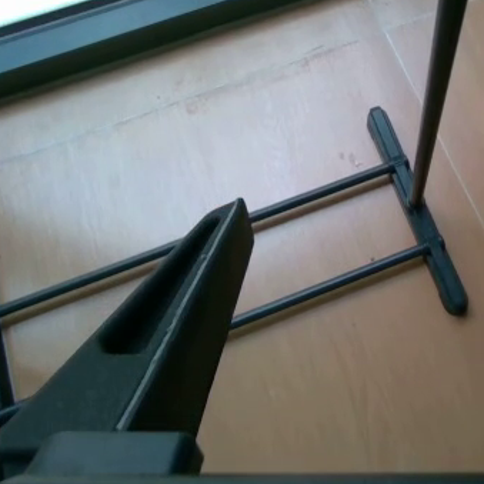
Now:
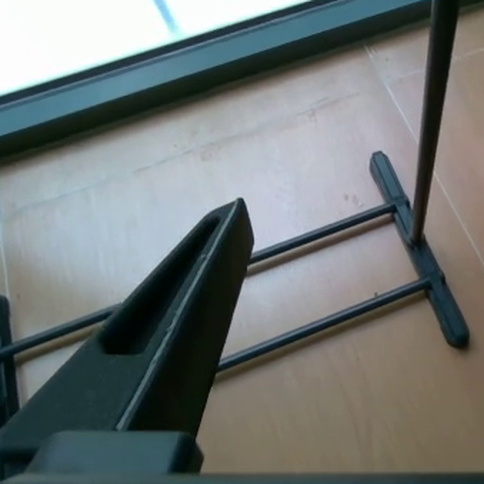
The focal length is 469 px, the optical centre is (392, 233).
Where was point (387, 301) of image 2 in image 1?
[384, 267]
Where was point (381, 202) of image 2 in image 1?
[379, 162]
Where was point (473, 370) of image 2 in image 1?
[472, 339]
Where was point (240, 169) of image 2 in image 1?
[229, 123]
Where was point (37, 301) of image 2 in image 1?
[20, 262]
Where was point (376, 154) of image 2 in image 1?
[374, 110]
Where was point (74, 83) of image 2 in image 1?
[45, 25]
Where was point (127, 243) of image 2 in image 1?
[112, 202]
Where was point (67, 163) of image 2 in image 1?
[43, 114]
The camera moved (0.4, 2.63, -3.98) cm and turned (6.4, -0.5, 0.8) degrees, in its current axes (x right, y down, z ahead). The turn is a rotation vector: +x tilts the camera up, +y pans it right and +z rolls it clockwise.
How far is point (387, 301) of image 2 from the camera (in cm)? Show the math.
Match in image 1: (384, 267)
Lens distortion: small
Without the rotation = (384, 267) rotated by (-6.4, 0.5, -0.8) degrees = (389, 320)
Shift in y = 320 − 301 = 19 px
Pixels from centre = 320 − 233 = 87 px
Depth = (focal length × move down − pixels from centre × move ahead) ÷ shift = (469 × 2.63 − 87 × (-3.98)) ÷ 19 = (1233.47 − (-346.26)) ÷ 19 = 1579.73 ÷ 19 = 83.1 cm
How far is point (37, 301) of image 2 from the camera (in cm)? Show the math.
Match in image 1: (20, 262)
Lens distortion: too large to triangulate
Depth by eye ≈ 85.0 cm
